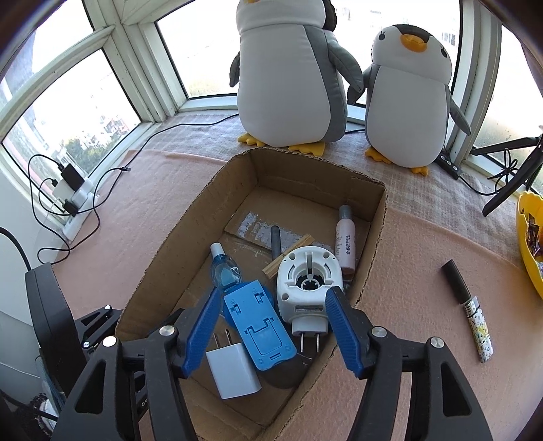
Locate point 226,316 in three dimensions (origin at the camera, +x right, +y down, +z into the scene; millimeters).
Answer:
(-44, 76, 184)

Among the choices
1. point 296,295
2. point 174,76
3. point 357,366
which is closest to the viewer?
point 357,366

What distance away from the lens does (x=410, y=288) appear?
180mm

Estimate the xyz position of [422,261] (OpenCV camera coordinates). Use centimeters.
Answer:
(16.7, 2.9, 19.0)

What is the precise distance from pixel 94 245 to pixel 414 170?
1.873 feet

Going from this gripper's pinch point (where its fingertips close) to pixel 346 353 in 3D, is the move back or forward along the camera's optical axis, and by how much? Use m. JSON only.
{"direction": "back", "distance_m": 0.054}

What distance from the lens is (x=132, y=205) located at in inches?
12.66

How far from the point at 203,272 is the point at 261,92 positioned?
0.250 m

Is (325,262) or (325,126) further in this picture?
(325,126)

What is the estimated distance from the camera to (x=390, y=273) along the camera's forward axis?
7.59 inches

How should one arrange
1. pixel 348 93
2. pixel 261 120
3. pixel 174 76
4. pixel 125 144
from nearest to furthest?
pixel 348 93 → pixel 261 120 → pixel 174 76 → pixel 125 144

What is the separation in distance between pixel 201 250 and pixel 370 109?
28.2cm

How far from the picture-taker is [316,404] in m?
0.144

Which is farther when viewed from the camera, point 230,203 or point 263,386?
point 230,203

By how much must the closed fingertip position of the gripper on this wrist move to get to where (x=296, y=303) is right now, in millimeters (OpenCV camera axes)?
(15, 11, 13)

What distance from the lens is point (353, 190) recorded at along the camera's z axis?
0.200 meters

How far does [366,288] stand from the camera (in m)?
0.192

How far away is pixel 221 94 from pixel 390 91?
0.417 m

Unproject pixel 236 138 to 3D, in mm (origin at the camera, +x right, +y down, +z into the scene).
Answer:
(-67, -182, 358)

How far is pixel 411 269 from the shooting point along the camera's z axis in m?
0.189

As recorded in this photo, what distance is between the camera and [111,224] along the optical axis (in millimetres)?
311

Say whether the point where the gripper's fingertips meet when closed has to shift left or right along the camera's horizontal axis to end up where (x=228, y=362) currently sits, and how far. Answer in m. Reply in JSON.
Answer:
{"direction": "left", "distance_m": 0.038}

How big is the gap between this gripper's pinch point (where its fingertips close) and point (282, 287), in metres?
0.024

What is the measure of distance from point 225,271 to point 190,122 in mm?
424

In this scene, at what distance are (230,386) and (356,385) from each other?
0.373 feet

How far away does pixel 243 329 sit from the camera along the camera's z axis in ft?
0.548

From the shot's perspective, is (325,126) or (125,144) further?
(125,144)
